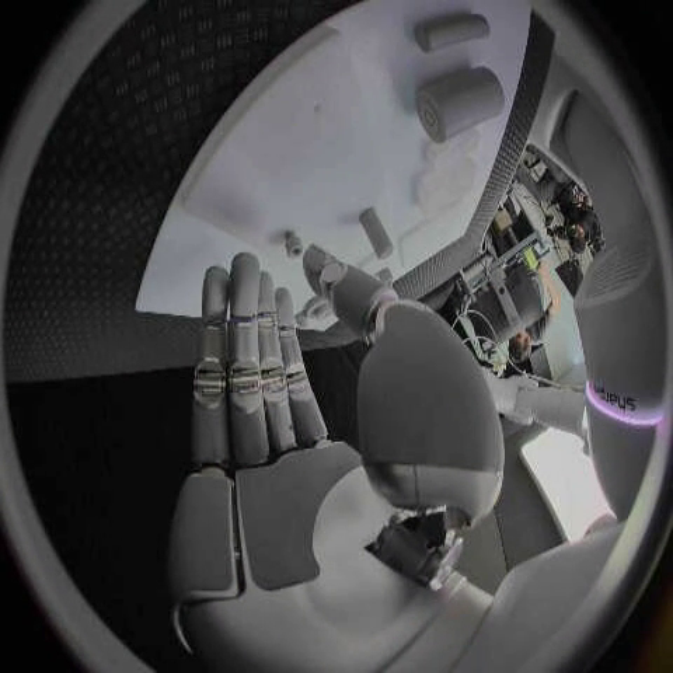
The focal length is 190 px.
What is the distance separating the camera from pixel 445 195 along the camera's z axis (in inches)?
7.38

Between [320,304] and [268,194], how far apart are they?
18.5cm

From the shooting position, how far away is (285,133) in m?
0.079

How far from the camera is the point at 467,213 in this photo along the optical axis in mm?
251

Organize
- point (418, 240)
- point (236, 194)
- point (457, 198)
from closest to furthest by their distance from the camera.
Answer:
point (236, 194), point (457, 198), point (418, 240)

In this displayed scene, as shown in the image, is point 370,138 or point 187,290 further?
point 187,290

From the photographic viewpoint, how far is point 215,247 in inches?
4.83

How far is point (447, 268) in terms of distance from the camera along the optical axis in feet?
1.740

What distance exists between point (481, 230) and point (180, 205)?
58.1 cm

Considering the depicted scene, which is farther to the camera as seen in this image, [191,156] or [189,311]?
[189,311]

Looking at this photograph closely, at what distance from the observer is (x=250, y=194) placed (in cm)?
9.9

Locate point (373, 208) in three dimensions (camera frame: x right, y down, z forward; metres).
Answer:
(0.039, -0.096, 0.158)

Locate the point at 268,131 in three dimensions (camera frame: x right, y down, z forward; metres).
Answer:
(-0.034, -0.087, 0.073)

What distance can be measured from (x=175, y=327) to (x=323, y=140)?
22.4 cm

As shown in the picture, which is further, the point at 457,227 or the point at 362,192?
the point at 457,227

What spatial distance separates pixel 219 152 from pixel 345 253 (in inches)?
6.50

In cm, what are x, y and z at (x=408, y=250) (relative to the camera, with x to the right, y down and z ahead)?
(12.6, -11.3, 28.3)

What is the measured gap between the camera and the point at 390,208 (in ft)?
0.578

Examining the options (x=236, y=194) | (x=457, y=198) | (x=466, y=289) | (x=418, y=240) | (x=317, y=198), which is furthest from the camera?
(x=466, y=289)

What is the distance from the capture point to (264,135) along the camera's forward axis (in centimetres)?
7.4

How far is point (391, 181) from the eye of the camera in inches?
5.69

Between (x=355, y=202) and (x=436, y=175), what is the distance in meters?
0.099

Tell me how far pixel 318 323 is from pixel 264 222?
282 millimetres
